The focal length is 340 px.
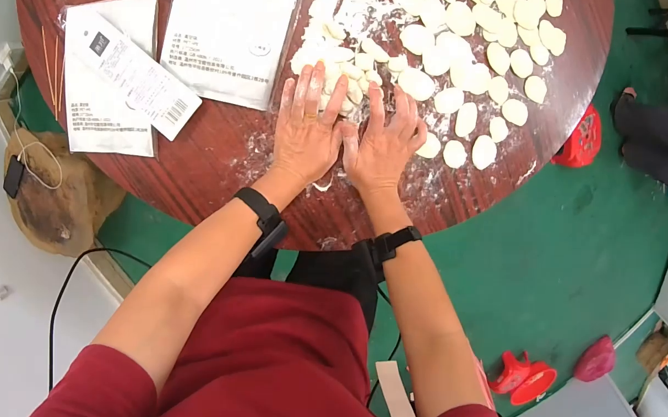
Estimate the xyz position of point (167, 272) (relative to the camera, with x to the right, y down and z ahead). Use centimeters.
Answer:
(-16.9, 6.9, 31.5)

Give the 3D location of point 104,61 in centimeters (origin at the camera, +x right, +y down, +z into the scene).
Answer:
(-34.3, -21.8, 38.8)

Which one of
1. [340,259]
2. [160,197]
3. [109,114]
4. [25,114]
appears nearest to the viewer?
[109,114]

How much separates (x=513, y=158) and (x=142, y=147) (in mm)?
630

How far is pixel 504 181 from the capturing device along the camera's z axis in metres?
0.560

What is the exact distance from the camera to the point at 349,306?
52.7cm

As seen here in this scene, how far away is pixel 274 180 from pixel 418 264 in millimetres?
220

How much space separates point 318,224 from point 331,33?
0.304 meters

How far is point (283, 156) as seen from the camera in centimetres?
46.5

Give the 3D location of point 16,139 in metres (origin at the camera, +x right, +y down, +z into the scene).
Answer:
(-1.080, -0.217, 0.758)

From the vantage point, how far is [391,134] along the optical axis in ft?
1.504

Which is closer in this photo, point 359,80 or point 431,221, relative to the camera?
point 359,80

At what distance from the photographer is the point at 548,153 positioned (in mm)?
547

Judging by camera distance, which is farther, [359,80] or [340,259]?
[340,259]

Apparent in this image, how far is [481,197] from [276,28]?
17.26 inches

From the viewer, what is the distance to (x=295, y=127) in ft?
1.481

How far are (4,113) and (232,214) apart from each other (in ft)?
4.832

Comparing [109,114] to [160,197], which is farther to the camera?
[160,197]

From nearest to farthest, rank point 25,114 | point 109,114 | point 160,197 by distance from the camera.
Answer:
point 109,114, point 160,197, point 25,114

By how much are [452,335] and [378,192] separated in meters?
0.221

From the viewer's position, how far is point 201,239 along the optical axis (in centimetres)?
35.4

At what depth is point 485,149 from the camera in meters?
0.529

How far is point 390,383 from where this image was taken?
338 millimetres
